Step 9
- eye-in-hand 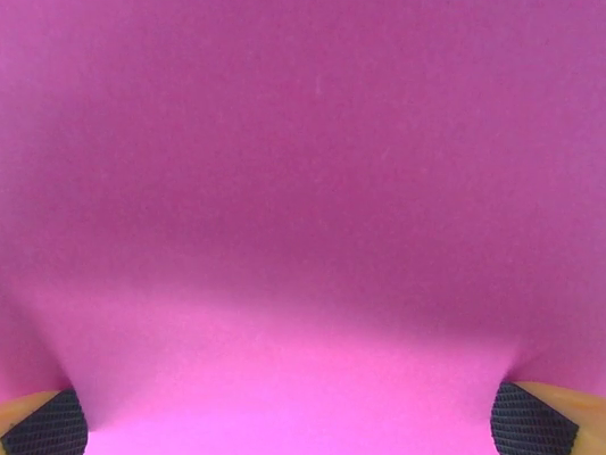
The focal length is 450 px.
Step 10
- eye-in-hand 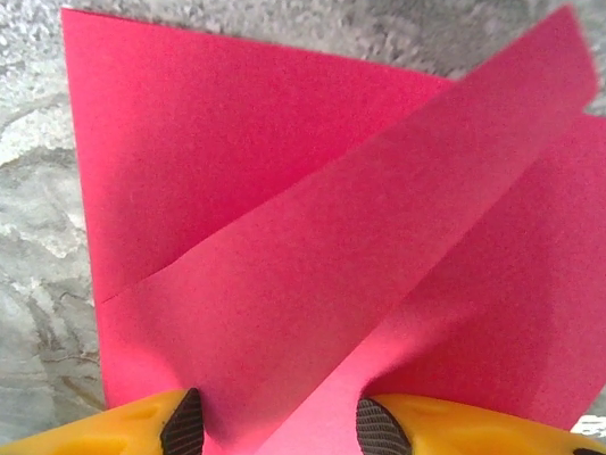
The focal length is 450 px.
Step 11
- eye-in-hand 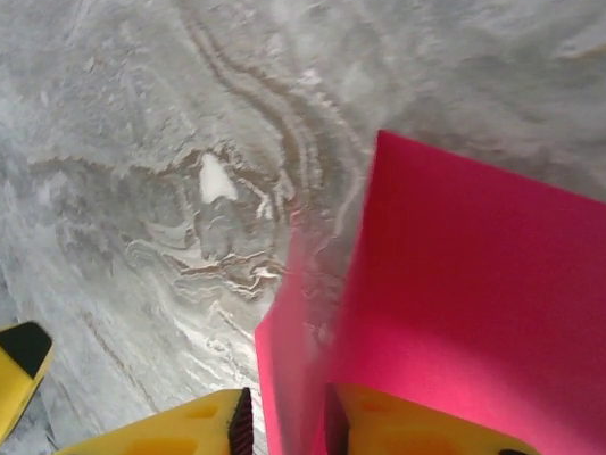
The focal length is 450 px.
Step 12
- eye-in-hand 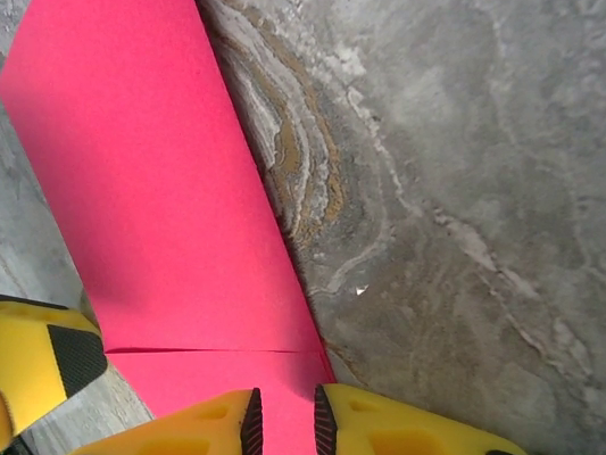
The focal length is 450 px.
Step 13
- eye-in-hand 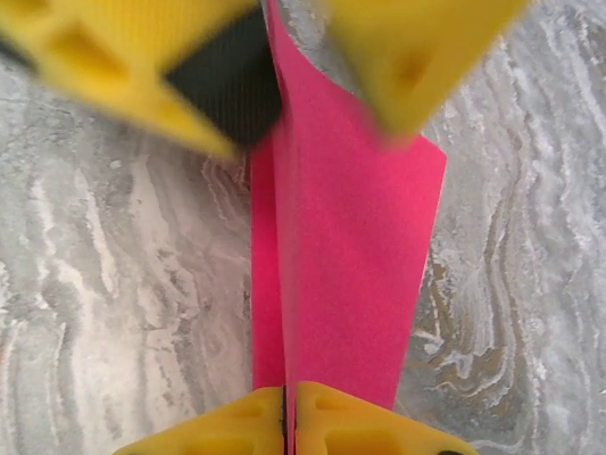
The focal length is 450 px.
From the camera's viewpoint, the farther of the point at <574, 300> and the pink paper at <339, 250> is the point at <574, 300>.
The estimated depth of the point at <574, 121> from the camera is 22.2 cm.
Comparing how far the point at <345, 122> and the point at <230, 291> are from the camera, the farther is the point at <345, 122>.
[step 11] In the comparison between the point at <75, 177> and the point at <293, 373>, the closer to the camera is the point at <293, 373>.
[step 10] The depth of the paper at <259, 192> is 7.2 cm.
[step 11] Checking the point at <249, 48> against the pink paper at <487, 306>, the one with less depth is the pink paper at <487, 306>.
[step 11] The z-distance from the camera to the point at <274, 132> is 12.7 cm.
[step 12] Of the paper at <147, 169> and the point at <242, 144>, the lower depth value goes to the point at <242, 144>.
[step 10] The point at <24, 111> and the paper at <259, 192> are 4.7 cm apart.
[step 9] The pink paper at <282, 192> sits 7.1 cm from the camera.
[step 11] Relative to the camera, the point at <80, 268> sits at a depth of 29.8 cm.
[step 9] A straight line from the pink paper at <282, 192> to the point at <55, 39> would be 3.8 cm long.
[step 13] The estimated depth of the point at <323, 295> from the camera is 11.9 cm.
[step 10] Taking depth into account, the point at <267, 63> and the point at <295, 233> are 2.6 cm apart.
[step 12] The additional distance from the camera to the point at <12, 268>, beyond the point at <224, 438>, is 17.6 cm.
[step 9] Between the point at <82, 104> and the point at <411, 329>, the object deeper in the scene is the point at <411, 329>.
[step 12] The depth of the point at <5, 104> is 16.7 cm.
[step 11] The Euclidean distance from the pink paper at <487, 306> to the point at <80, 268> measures 28.0 cm.
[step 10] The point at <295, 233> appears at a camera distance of 7.2 cm.
